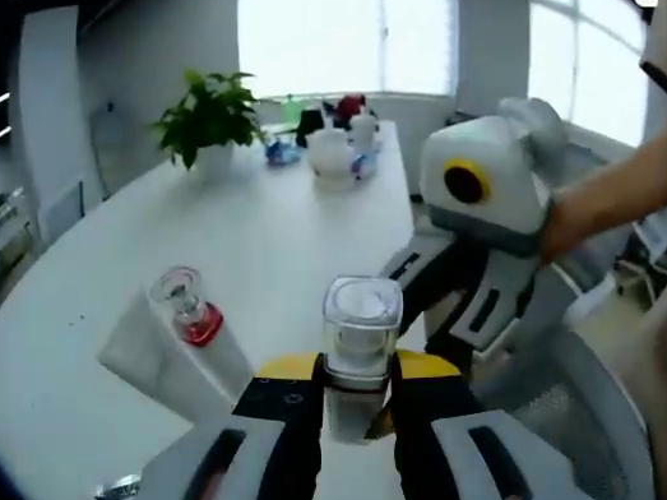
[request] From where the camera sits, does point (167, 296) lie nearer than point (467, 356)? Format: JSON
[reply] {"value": false}
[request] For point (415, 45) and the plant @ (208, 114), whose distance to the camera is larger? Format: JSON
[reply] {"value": "point (415, 45)"}
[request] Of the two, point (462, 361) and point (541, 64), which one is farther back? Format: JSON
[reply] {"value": "point (541, 64)"}
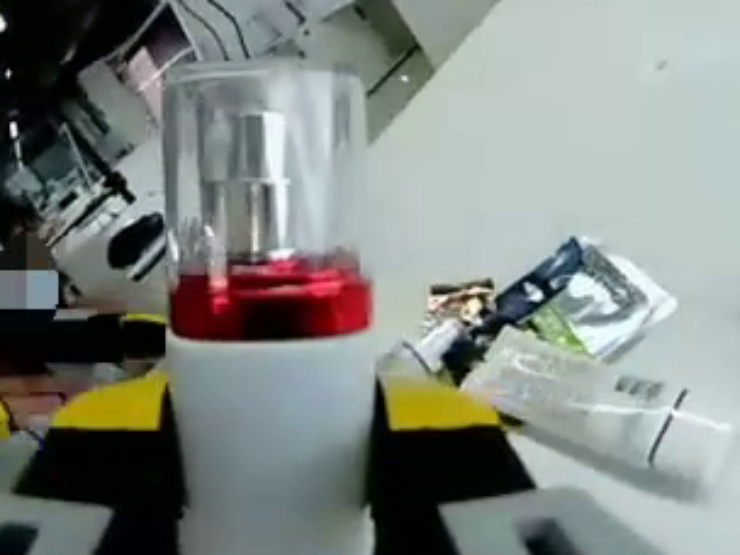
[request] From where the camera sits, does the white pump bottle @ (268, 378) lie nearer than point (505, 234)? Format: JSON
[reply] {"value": true}
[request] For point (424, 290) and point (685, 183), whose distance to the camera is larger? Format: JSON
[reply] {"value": "point (424, 290)"}
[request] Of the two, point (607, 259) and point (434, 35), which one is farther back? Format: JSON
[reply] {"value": "point (434, 35)"}
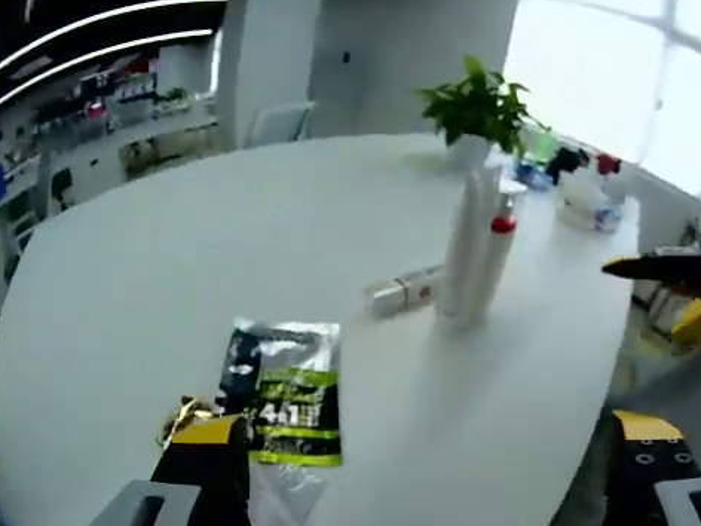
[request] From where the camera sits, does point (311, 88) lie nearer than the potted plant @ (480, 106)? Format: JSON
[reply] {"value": false}
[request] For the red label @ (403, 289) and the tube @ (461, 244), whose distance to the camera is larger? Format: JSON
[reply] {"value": "red label"}
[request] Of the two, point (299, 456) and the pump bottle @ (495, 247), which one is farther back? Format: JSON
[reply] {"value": "pump bottle @ (495, 247)"}
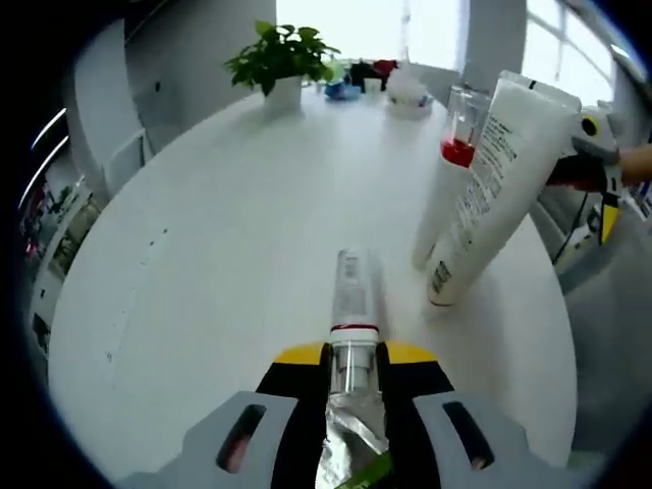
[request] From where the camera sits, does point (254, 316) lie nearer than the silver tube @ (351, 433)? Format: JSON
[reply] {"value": false}
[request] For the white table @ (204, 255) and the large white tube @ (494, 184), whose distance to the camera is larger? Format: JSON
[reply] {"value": "white table"}
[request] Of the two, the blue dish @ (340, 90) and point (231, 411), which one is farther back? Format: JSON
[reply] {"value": "blue dish @ (340, 90)"}
